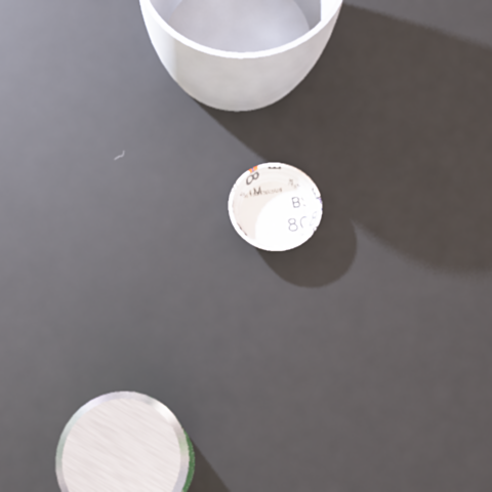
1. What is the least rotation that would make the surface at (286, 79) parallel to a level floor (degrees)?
84°
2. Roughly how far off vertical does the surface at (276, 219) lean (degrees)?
90°
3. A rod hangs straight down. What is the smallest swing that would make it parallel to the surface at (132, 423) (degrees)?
90°
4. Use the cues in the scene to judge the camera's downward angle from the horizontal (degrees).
73°
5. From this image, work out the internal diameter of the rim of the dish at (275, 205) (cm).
6.0 cm
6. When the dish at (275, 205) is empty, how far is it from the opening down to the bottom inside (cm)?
1.3 cm
